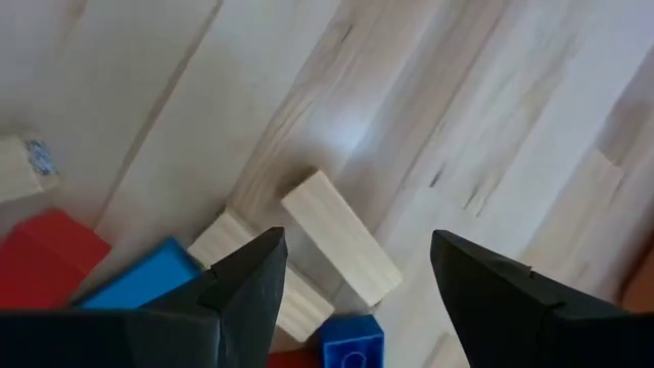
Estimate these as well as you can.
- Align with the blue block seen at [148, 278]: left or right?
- left
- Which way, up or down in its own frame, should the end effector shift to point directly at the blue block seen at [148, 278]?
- down
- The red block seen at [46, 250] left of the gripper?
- yes
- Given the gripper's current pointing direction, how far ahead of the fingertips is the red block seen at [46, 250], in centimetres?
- 1.5 cm
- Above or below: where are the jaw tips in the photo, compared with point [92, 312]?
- above
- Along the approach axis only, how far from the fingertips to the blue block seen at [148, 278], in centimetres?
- 2.6 cm
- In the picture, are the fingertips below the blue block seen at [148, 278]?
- no
